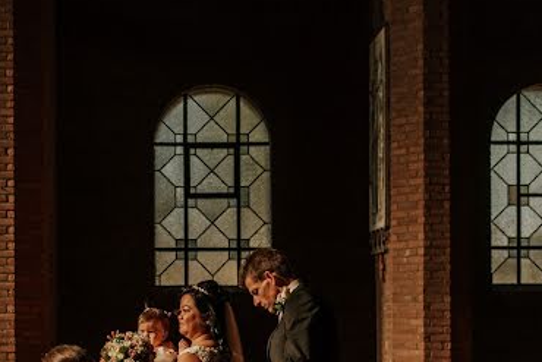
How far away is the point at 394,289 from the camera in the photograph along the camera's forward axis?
1007 centimetres

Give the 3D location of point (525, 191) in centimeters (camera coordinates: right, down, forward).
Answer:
(319, 15, 1411)

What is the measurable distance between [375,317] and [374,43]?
11.9 ft

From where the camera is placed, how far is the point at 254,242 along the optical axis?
536 inches

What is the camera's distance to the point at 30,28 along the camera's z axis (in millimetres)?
9676

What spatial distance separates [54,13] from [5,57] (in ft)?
12.7

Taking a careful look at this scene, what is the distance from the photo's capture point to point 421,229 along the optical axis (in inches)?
386

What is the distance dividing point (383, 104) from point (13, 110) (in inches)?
140

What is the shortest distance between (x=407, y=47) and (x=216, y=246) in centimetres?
446

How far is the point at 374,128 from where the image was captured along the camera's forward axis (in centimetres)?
1126

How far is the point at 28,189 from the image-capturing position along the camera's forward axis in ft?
31.2

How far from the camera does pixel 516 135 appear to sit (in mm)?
14175

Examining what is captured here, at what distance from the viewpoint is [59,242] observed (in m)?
13.2

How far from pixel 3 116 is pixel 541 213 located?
296 inches

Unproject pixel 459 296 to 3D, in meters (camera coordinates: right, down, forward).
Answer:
(1.67, 1.05, 9.83)

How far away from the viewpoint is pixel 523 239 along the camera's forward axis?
14.0 meters

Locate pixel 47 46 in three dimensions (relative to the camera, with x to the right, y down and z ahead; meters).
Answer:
(-2.23, -1.35, 10.67)
